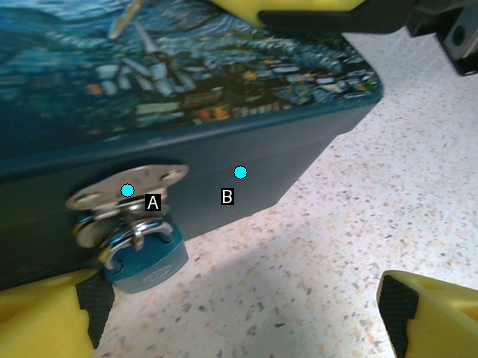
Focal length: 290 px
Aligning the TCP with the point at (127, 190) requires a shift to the left.
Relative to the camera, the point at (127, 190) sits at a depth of 2 inches.
